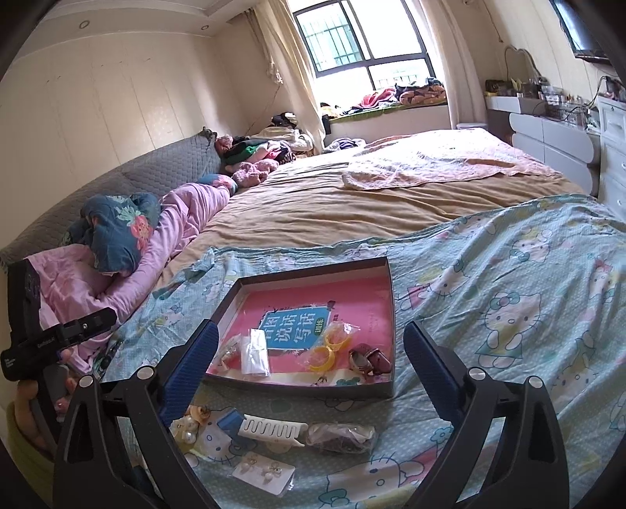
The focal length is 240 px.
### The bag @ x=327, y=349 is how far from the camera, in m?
0.291 meters

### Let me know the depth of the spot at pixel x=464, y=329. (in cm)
24.8 centimeters

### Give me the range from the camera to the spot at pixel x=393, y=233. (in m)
0.506 meters

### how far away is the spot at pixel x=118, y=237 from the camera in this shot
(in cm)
54.0 centimeters

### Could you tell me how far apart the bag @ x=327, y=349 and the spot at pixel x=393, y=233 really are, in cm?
31.8 centimeters

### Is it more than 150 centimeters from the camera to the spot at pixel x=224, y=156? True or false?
True

